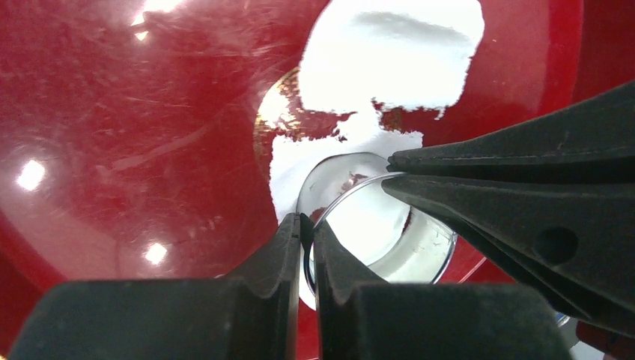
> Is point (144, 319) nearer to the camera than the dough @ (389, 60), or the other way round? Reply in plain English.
Point (144, 319) is in front.
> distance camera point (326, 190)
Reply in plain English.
About 14.6 centimetres.
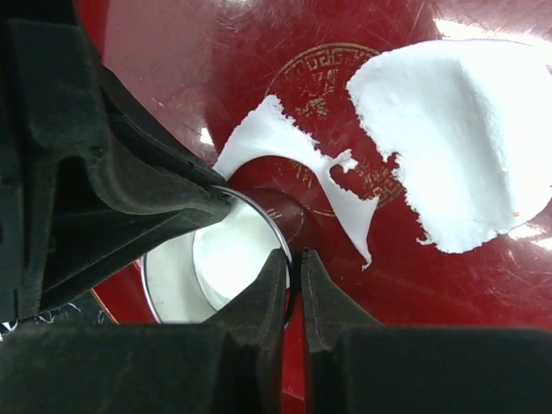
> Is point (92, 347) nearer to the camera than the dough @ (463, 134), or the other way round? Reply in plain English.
Point (92, 347) is in front.
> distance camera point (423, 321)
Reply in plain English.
About 16.3 centimetres.
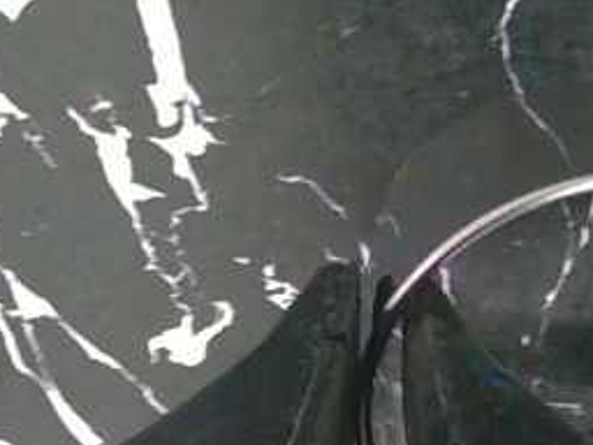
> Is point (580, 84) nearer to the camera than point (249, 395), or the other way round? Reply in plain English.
Point (249, 395) is in front.
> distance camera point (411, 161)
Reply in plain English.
About 16.5 centimetres.
